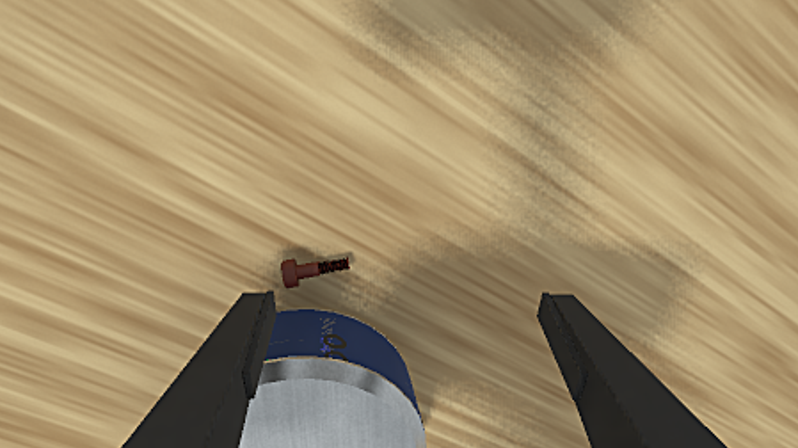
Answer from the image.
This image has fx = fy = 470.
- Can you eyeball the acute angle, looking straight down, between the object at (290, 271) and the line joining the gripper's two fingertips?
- 8 deg
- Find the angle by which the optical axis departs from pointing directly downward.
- 25 deg
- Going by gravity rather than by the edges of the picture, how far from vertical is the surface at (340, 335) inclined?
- 0 deg
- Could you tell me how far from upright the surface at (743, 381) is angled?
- 90 deg
